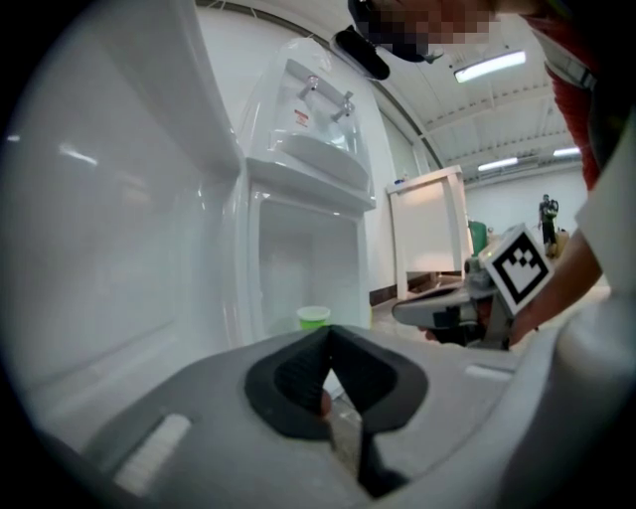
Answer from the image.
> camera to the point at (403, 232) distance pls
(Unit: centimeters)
Approx. 95.7 cm.
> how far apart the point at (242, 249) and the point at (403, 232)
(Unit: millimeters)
Approx. 1039 mm.
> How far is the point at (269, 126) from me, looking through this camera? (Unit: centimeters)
Approx. 17.2 cm.
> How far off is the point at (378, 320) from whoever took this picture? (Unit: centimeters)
Approx. 59.5 cm.
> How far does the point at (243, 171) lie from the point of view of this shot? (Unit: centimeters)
Approx. 15.3 cm.
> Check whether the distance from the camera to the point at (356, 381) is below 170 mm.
Yes.
